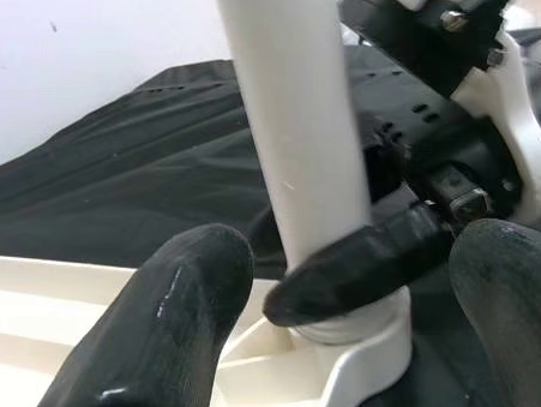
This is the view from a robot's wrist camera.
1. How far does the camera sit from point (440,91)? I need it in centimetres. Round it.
16
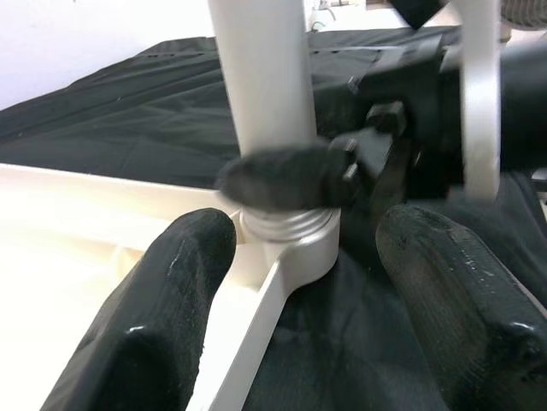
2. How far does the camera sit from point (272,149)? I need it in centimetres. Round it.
14
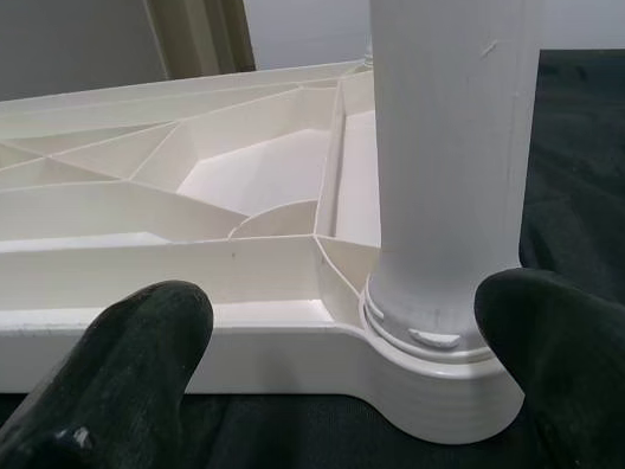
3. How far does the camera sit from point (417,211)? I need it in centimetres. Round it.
11
